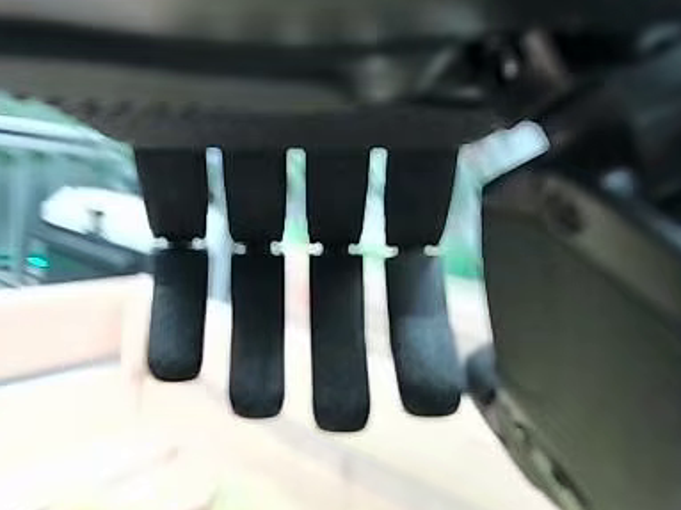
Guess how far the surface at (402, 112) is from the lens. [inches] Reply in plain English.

From where the picture was taken, the surface at (402, 112) is about 3 inches away.

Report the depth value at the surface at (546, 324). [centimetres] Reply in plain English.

The surface at (546, 324) sits 9 centimetres from the camera.

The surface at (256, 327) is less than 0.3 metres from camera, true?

Yes

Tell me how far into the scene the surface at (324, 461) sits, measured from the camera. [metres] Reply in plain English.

The depth of the surface at (324, 461) is 0.34 metres.

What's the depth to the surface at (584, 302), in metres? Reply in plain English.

The distance between the lens and the surface at (584, 302) is 0.08 metres.

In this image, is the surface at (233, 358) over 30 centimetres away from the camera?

No

